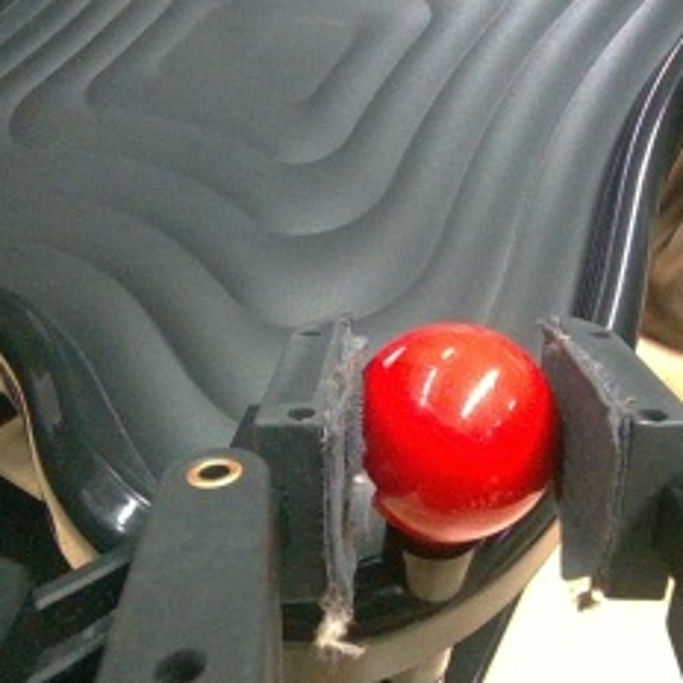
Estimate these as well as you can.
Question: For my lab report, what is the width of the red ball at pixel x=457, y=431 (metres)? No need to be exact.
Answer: The red ball at pixel x=457, y=431: about 0.03 metres.

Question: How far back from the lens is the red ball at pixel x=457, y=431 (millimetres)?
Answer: 89 millimetres or so.

